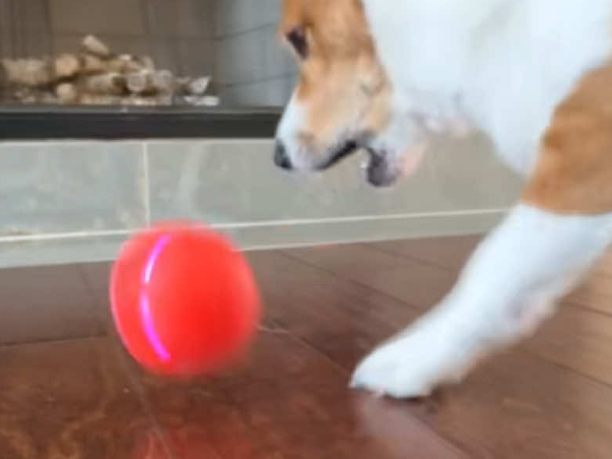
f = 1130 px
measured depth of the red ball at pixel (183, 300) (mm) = 493
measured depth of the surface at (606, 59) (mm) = 414
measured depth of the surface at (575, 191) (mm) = 419
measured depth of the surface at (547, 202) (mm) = 424
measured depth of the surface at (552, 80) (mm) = 432
